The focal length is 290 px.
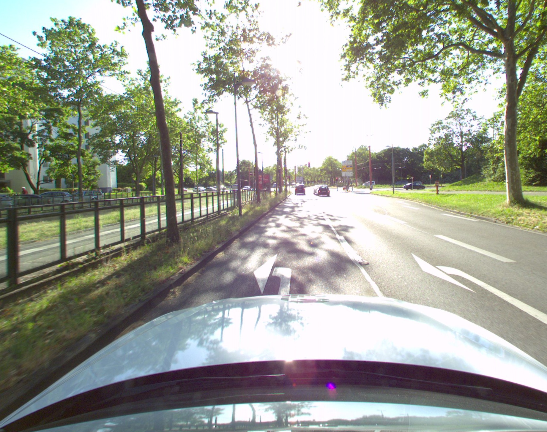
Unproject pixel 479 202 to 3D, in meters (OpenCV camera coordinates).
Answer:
(11.50, -0.70, 15.01)

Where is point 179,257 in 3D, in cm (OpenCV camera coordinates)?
(-166, 71, 548)

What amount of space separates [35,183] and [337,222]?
5480cm

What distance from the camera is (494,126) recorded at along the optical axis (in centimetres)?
1747

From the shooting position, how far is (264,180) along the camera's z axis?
31.7 m

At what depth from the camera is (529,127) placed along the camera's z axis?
15.4 metres

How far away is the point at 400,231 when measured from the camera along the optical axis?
9.37m

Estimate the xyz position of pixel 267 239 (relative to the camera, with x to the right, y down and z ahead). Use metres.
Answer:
(-0.13, 0.63, 8.26)

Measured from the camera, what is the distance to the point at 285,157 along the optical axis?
1915 inches

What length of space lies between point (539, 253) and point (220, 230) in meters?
7.54

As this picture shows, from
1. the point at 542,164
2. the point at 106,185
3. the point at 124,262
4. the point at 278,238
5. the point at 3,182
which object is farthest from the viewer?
the point at 106,185

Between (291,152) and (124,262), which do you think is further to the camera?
(291,152)

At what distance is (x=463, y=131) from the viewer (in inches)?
1436

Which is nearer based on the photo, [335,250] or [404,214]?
[335,250]

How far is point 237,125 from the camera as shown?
1282cm

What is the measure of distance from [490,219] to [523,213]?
118 centimetres

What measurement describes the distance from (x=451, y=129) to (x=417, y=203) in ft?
86.9

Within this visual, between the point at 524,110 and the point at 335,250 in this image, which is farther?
the point at 524,110

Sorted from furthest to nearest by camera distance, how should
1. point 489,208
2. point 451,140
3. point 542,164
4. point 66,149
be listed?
1. point 451,140
2. point 66,149
3. point 542,164
4. point 489,208

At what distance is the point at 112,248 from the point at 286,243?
3826 millimetres

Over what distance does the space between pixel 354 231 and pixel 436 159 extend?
3724 cm

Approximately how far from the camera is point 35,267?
4323 mm

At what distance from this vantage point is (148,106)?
5894 millimetres
